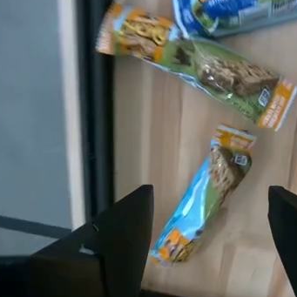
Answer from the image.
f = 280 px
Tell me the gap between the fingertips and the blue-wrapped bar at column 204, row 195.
about 91 mm

